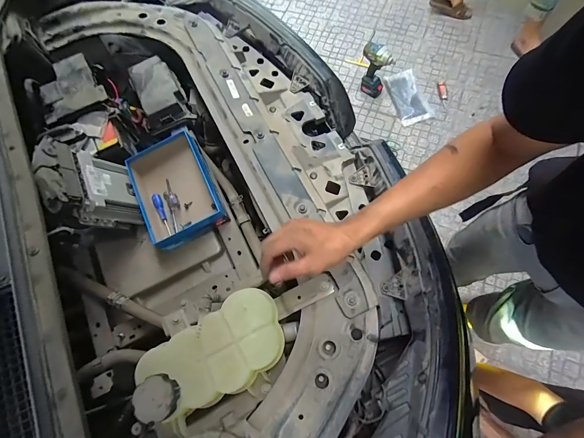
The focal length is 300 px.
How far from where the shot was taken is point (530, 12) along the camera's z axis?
149.6cm

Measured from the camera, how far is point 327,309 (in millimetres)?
556

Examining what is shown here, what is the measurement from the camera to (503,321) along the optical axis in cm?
69.5

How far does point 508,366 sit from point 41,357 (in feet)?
5.020

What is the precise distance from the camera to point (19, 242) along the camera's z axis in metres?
0.496

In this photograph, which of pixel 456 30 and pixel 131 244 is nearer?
pixel 131 244

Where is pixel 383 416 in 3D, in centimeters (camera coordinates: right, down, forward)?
(15.7, 34.0, 50.7)

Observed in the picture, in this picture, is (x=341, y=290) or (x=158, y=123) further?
(x=158, y=123)

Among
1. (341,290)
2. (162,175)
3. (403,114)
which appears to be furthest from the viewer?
(403,114)

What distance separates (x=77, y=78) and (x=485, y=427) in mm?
1508

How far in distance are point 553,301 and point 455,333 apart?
0.169 m

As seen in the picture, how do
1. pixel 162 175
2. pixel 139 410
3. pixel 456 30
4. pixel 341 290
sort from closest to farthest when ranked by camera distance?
pixel 139 410 → pixel 341 290 → pixel 162 175 → pixel 456 30

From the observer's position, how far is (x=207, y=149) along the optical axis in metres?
0.952

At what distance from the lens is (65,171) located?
60.0 centimetres

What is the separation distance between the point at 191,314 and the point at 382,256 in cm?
41.0

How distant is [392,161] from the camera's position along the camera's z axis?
0.707 m

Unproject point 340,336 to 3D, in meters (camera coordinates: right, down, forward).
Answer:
(0.087, 0.214, 0.540)

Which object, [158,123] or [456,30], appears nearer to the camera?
[158,123]

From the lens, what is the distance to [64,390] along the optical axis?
42.8 cm

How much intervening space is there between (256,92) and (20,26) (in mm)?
605

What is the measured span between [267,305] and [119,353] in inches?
13.57

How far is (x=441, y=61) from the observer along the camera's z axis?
1.741 meters

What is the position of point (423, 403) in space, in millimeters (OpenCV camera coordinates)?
(216, 304, 486)
